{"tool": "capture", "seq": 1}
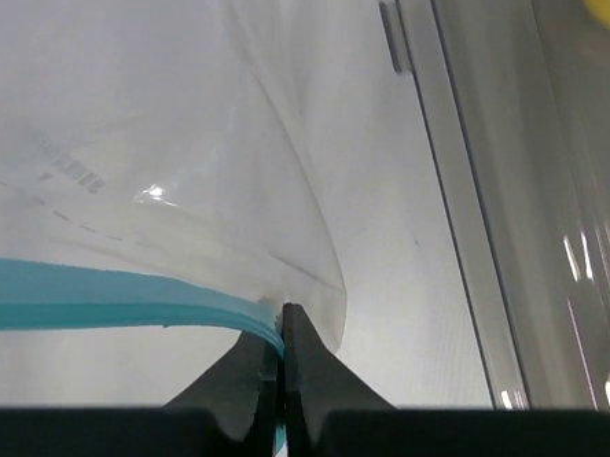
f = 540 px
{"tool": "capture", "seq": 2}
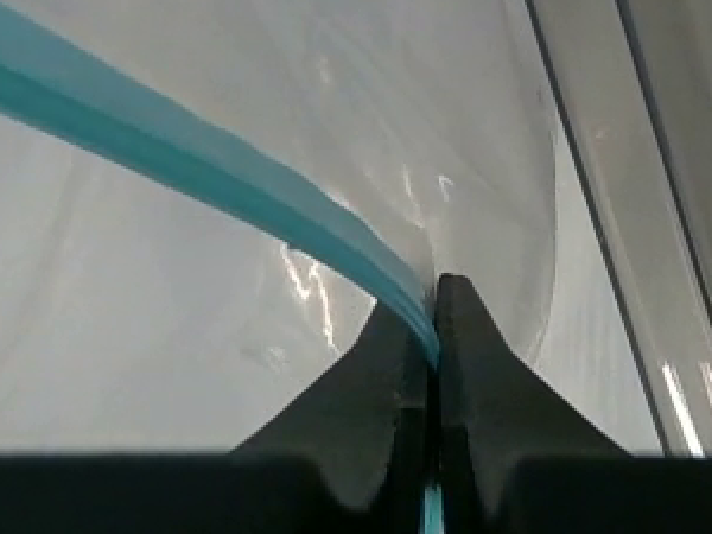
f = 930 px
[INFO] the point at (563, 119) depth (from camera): 25.9 centimetres
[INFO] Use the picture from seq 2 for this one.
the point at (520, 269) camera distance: 27.9 centimetres
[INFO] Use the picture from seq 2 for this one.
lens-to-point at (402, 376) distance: 10.1 centimetres
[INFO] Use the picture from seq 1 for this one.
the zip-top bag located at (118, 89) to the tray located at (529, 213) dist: 34.5 centimetres
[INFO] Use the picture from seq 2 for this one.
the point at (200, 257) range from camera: 33.0 centimetres
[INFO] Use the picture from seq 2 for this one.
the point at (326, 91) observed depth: 29.1 centimetres
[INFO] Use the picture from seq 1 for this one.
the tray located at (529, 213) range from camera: 31.5 centimetres
